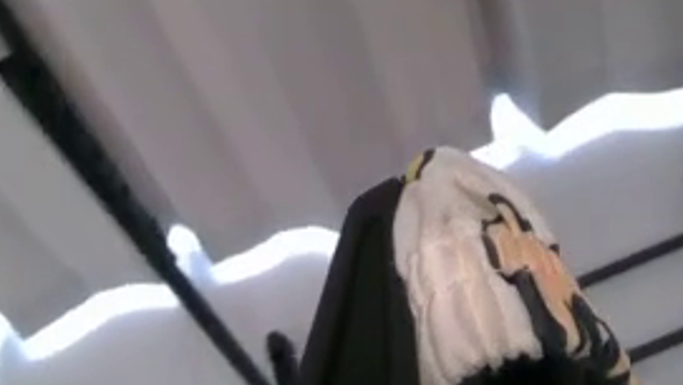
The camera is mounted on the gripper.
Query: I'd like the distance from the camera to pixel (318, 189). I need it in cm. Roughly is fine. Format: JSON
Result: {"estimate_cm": 134}
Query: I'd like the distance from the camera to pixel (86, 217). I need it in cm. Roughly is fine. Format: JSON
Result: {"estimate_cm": 128}
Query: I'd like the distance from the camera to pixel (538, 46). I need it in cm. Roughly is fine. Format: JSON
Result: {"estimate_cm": 127}
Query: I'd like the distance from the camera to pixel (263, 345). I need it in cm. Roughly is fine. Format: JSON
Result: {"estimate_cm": 130}
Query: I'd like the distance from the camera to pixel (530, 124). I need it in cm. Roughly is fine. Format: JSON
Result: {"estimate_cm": 138}
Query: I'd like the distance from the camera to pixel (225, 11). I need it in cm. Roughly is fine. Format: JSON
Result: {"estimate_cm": 110}
